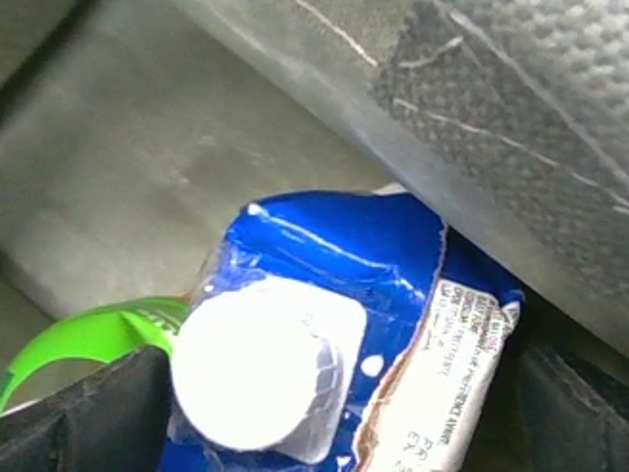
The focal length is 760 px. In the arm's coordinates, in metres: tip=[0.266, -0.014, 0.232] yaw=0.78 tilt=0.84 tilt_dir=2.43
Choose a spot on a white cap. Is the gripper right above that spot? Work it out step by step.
White cap: pixel (265, 365)
Going straight down, the gripper lands at: (348, 360)
Error right in the picture: about -0.012 m
Error up in the picture: about 0.002 m
Picture right, in the arm's axes = (cos(yaw), sin(yaw)) = (cos(0.78), sin(0.78)) = (0.711, 0.703)
Picture up, in the arm's axes = (-sin(yaw), cos(yaw)) = (-0.703, 0.711)
Move = error right * picture right + error up * picture up = -0.012 * (0.711, 0.703) + 0.002 * (-0.703, 0.711) = (-0.010, -0.007) m
New position = tip + move = (0.266, -0.014) + (-0.010, -0.007) = (0.256, -0.021) m
Length of the move = sqrt((-0.010)^2 + (-0.007)^2) = 0.012 m
Lined up (within 0.02 m)? 0.012 < 0.02, so yes
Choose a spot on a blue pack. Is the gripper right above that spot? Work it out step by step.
Blue pack: pixel (388, 423)
Going straight down, the gripper lands at: (348, 360)
Error right in the picture: about 0.009 m
Error up in the picture: about -0.009 m
Picture right, in the arm's axes = (cos(yaw), sin(yaw)) = (cos(0.78), sin(0.78)) = (0.711, 0.703)
Picture up, in the arm's axes = (-sin(yaw), cos(yaw)) = (-0.703, 0.711)
Move = error right * picture right + error up * picture up = 0.009 * (0.711, 0.703) + (-0.009) * (-0.703, 0.711) = (0.013, 0.000) m
New position = tip + move = (0.266, -0.014) + (0.013, 0.000) = (0.279, -0.014) m
Length of the move = sqrt(0.013^2 + 0.000^2) = 0.013 m
Lined up (within 0.02 m)? 0.013 < 0.02, so yes
